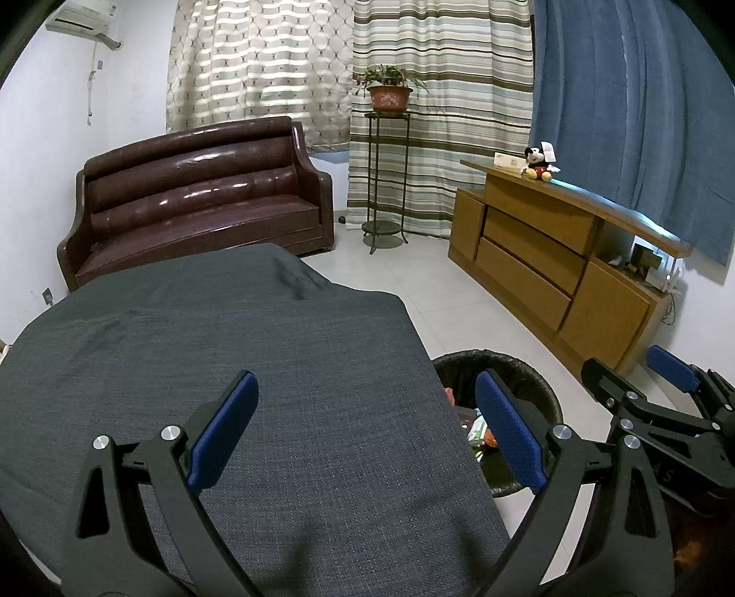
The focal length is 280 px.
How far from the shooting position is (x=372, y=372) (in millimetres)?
263

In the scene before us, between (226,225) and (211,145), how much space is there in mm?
788

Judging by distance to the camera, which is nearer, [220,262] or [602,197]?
[220,262]

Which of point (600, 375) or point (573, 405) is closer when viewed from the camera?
point (600, 375)

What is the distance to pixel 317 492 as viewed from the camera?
0.16 m

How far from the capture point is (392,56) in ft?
4.96

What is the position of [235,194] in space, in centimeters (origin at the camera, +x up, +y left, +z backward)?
(71.3, 93.0, -172.6)

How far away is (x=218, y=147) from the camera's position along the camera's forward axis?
5.400 ft

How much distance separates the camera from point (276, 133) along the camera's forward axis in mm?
1804

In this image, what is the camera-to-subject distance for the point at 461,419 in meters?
0.40

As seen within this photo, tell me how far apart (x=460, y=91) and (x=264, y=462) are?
6.931 feet

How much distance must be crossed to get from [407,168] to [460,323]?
1.24m

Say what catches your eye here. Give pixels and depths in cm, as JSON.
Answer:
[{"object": "table", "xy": [230, 331], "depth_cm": 30.3}]

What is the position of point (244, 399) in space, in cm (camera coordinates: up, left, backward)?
(-3.7, 4.6, -9.1)

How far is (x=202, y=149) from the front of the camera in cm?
159.0

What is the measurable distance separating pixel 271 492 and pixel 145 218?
2.04 meters

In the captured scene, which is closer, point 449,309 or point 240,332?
point 240,332

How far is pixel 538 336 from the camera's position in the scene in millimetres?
1136
